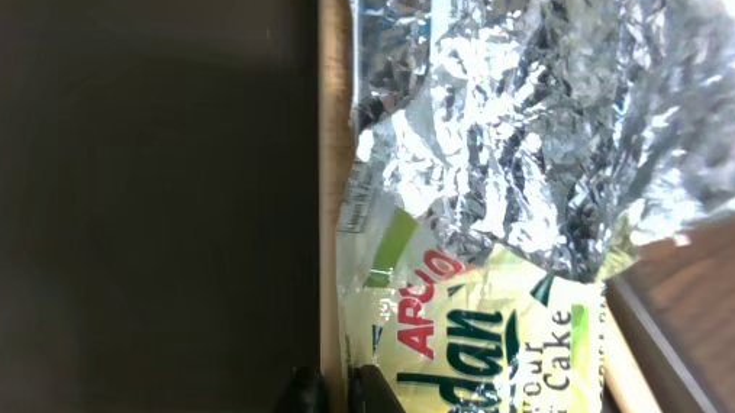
(1) Guess how far pixel <596, 26> is from the lens. (in mm) Answer in JSON.
Solution: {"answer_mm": 123}
(2) Depth estimate for pixel <102, 384>, please. (in mm) Answer in JSON.
Solution: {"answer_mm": 112}
(3) At which pixel can you see a yellow-green foil wrapper, and how far away, in mm? Answer in JSON.
Solution: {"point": [509, 178], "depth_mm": 115}
